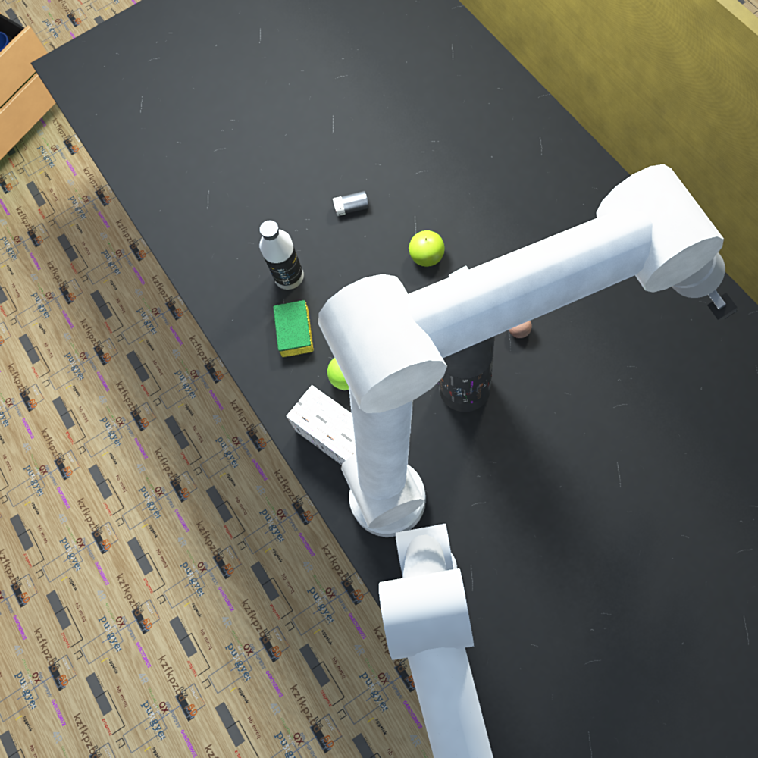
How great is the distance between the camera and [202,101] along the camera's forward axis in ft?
5.498

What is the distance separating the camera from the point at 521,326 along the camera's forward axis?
138.3 cm

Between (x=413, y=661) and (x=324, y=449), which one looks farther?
(x=324, y=449)

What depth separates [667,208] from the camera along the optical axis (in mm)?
846

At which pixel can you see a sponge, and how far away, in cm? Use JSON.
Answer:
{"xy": [292, 328], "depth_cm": 143.2}

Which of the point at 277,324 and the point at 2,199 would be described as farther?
the point at 2,199

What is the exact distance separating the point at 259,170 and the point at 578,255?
93.3cm

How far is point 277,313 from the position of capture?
1446 mm

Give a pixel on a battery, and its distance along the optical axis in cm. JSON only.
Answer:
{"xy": [351, 203], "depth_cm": 151.5}

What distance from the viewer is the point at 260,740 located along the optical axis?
6.599ft

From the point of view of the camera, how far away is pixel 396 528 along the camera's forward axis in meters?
1.284

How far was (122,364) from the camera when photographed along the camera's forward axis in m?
2.423

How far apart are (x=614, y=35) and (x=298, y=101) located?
0.637 meters

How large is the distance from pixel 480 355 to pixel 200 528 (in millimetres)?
1302

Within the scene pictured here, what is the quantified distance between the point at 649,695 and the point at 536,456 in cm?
38.9

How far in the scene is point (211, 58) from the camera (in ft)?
5.624

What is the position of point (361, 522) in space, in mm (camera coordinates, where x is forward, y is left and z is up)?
(1294, 27, -227)

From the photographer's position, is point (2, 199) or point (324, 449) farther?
point (2, 199)

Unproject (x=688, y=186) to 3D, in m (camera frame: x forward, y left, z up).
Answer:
(1.373, -0.519, 0.324)
